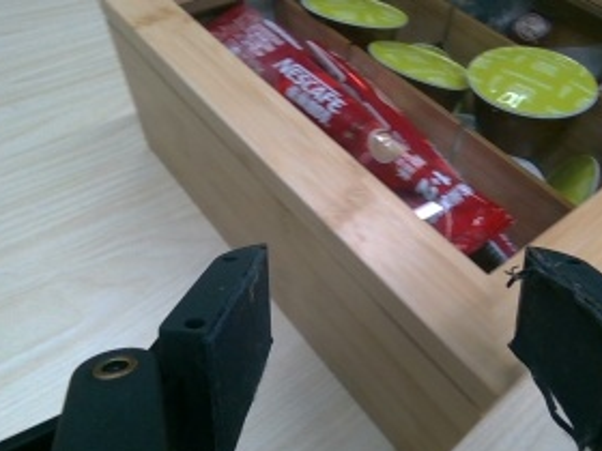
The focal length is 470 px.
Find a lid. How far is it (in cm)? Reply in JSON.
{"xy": [529, 80], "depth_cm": 19.2}
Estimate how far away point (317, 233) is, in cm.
13.9
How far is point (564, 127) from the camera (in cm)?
20.6
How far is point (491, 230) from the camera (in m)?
0.151
